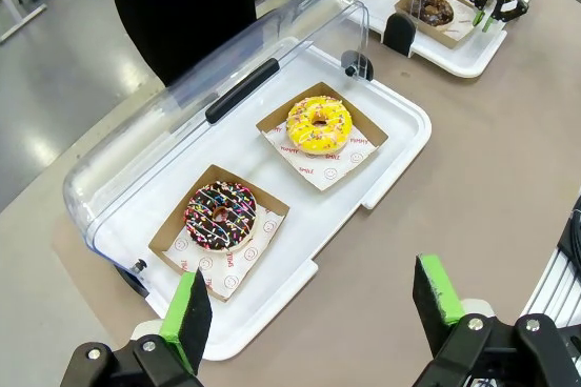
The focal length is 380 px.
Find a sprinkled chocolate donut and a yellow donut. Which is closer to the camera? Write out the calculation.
Sprinkled chocolate donut: pixel (220, 214), depth ≈ 46.6 cm
Yellow donut: pixel (319, 121), depth ≈ 54.6 cm
Compare the depths: 46.6 < 54.6
Closer to the camera: sprinkled chocolate donut
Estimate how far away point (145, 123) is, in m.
0.370
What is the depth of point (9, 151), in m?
1.688
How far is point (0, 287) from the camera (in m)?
1.292
